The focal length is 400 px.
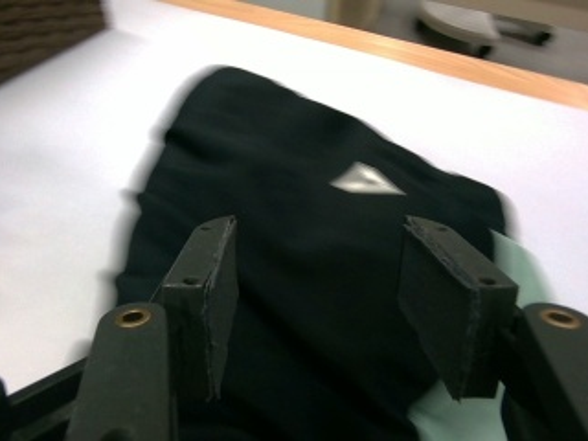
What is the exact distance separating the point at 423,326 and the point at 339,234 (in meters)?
0.140

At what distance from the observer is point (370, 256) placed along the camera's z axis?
22.0 centimetres

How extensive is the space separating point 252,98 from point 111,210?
5.65 inches

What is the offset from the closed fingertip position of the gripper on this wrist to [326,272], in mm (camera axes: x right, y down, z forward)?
(11, 21, 101)

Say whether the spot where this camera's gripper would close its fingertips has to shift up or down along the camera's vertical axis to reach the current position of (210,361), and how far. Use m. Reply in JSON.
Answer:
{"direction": "down", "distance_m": 0.020}

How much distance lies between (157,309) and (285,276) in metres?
0.147

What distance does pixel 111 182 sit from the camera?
0.889 feet

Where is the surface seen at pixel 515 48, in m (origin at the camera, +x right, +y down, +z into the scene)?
(0.965, -0.750, 1.753)

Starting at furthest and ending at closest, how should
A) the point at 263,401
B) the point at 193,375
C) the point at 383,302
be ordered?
the point at 383,302, the point at 263,401, the point at 193,375

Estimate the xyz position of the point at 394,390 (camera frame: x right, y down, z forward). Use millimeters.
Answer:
(44, 76, 178)

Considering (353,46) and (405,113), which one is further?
(353,46)

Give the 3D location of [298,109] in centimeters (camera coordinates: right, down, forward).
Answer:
(0.3, -8.7, 31.4)

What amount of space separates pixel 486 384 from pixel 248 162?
21.4 centimetres

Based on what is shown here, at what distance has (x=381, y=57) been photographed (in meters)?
0.401

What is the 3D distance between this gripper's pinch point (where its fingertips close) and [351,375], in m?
0.094

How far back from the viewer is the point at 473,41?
5.418 ft

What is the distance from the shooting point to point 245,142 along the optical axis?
28.4 cm

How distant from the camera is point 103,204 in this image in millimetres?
257

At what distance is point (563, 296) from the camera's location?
0.738 feet

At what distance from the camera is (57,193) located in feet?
0.860

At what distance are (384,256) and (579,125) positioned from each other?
239 mm

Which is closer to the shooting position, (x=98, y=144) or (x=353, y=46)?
(x=98, y=144)

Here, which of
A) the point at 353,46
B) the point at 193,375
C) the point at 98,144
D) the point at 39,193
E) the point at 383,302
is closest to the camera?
the point at 193,375

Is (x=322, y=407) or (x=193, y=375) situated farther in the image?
(x=322, y=407)

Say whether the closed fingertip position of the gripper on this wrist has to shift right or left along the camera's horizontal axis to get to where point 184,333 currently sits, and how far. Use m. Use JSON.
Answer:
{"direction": "left", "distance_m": 0.026}

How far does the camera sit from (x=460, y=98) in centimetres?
35.7
